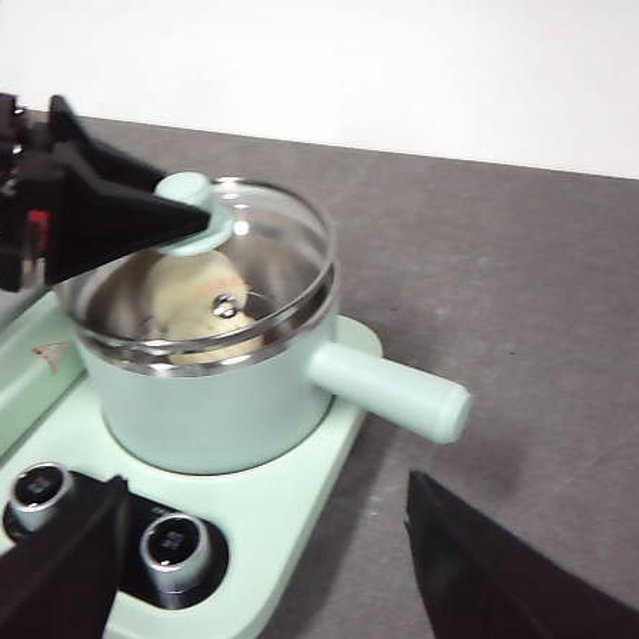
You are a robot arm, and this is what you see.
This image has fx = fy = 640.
Are you pointing at the steamer seen at (203, 406) closely enough that the miss is under 4 centimeters?

no

distance from fingertips to the cream-white buns seen at (200, 298)? Report lengths in centimetres.

approx. 23.1 centimeters

how far forward along the gripper's pointing direction is the steamer seen at (203, 406) relative to the finger tips
Report lengths in centimetres.

approx. 19.2 centimeters

